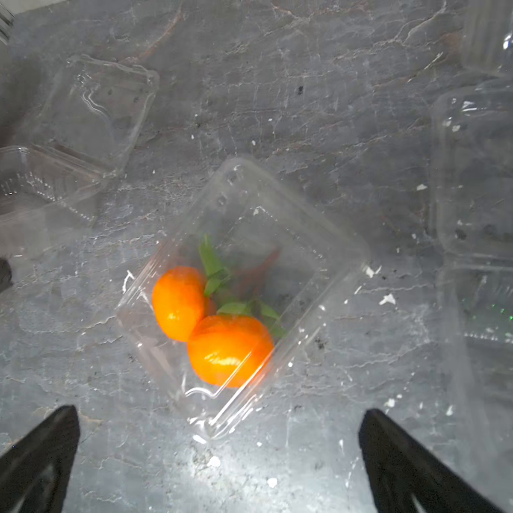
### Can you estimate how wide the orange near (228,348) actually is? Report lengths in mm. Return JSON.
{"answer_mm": 52}

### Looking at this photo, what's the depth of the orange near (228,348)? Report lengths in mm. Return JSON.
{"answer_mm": 197}

